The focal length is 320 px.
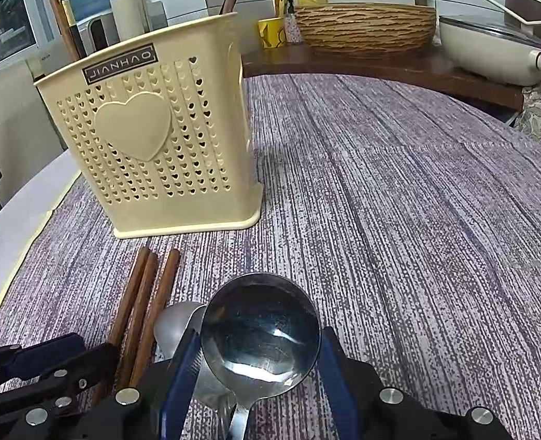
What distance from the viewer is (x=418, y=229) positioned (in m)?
0.220

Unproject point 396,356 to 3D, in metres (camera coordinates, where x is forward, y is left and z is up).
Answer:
(0.149, -0.068, -0.071)

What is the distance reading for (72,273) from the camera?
23.5 cm

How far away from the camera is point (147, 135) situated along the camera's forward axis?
196 millimetres

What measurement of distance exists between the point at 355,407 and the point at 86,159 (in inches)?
9.27

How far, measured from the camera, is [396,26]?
0.587 metres

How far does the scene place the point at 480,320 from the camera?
15.3 centimetres

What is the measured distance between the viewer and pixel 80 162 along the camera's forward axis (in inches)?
8.29

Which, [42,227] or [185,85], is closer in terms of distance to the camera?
[185,85]

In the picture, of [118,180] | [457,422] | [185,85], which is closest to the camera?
[457,422]

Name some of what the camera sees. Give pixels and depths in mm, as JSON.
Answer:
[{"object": "woven basket", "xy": [367, 25], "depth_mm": 597}, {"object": "wooden-handled spoon", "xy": [260, 329], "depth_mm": 105}, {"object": "cream perforated utensil holder", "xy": [154, 138], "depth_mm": 198}]

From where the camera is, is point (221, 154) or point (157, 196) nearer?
point (221, 154)

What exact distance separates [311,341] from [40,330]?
0.215 metres

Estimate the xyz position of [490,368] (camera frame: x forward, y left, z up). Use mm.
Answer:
(129, -121, -76)

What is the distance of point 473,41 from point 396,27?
0.180m

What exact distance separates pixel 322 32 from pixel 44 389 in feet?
2.656

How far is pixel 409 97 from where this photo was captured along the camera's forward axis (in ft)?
1.454

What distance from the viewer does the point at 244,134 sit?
220 millimetres
